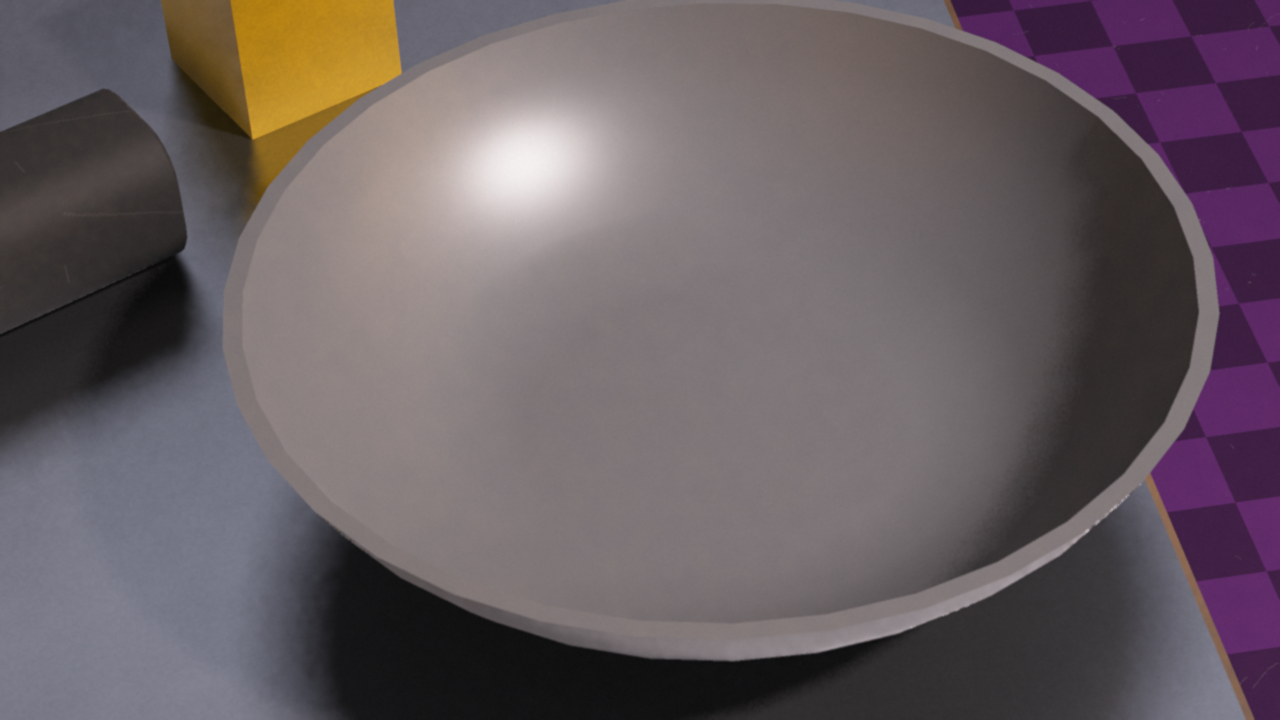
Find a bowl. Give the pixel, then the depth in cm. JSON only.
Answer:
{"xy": [720, 323], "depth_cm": 47.9}

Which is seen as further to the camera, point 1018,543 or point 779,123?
point 779,123

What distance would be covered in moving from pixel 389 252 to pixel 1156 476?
1.18 meters

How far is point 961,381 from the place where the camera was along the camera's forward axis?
46.6cm

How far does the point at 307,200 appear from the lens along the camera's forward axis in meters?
0.47

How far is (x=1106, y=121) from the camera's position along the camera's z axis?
18.37 inches

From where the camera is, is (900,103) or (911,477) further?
(900,103)

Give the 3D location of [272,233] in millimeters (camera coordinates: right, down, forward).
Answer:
(-59, -20, 456)

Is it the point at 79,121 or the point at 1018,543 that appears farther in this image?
the point at 79,121

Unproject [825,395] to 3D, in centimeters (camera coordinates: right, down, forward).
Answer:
(3.0, 0.6, 46.5)

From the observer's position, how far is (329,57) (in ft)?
1.74

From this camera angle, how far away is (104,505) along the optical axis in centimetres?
45.8

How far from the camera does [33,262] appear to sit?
0.48 meters

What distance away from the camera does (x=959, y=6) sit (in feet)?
6.42

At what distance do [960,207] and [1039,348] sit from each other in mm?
34

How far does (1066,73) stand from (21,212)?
1.48 m

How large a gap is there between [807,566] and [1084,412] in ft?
0.16

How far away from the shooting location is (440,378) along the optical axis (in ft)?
1.53
